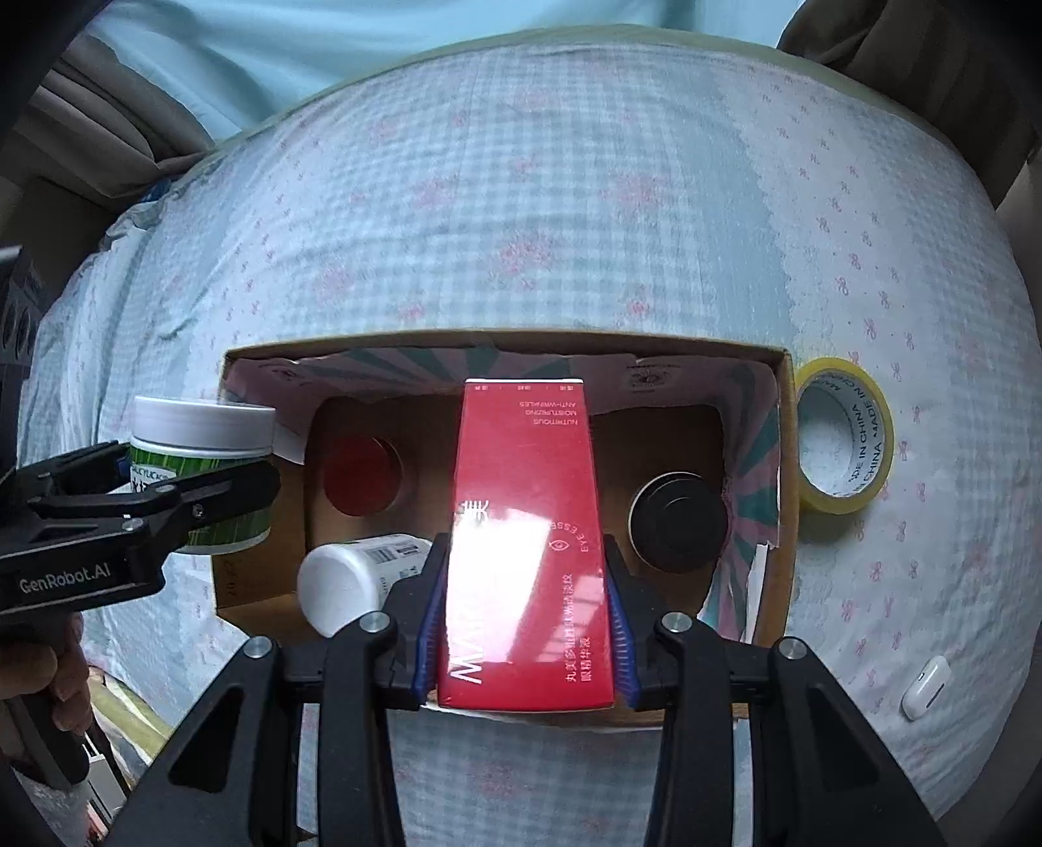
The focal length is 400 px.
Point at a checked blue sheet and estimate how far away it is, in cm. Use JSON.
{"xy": [521, 228], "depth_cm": 27.4}
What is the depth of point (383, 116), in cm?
32.6
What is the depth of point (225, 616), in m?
0.185
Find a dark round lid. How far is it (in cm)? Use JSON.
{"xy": [678, 521], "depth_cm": 19.1}
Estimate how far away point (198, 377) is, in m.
0.339
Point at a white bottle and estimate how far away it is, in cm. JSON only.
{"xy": [346, 580], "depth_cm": 16.2}
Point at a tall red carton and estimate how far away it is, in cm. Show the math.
Position in the image: (528, 547)
Opposite edges: (451, 545), (602, 545)
Size in the image = 602 - 451 = 151 px
True size: about 3.8 cm
Distance from the camera = focal length * true size / size in the image = 400 * 3.8 / 151 = 10.1 cm
